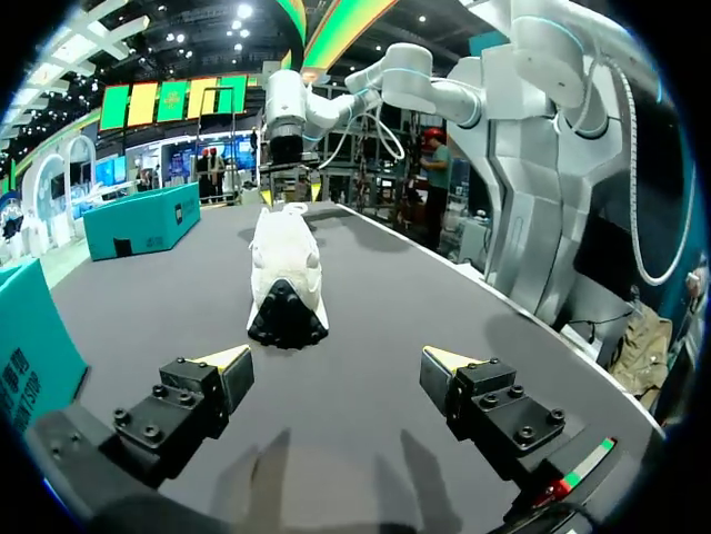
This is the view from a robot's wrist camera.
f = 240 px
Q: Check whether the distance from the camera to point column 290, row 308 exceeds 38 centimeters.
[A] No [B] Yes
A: A
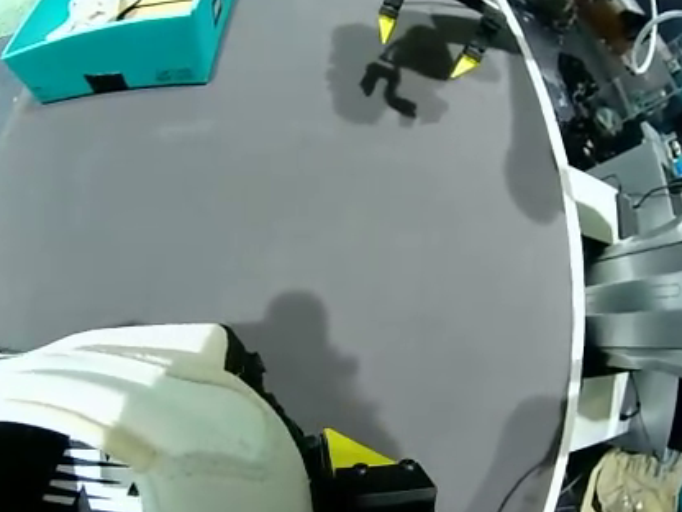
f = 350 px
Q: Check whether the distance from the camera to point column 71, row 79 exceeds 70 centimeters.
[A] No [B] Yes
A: A
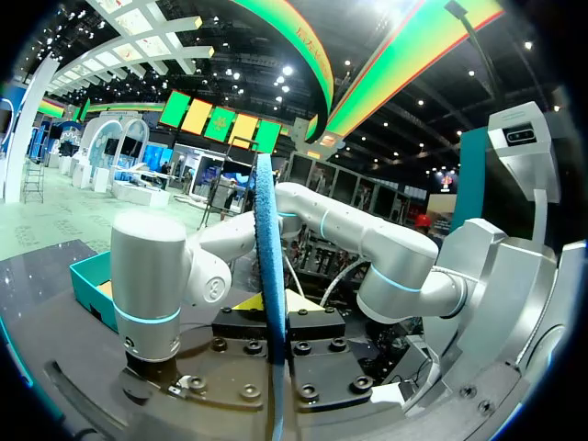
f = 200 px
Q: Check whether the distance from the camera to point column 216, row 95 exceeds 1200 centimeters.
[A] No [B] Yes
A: A
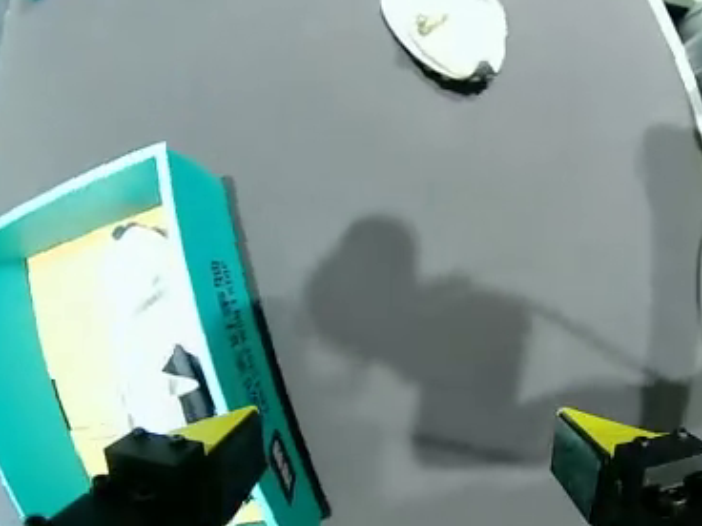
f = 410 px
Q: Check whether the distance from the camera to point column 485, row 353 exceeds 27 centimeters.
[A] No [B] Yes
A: B
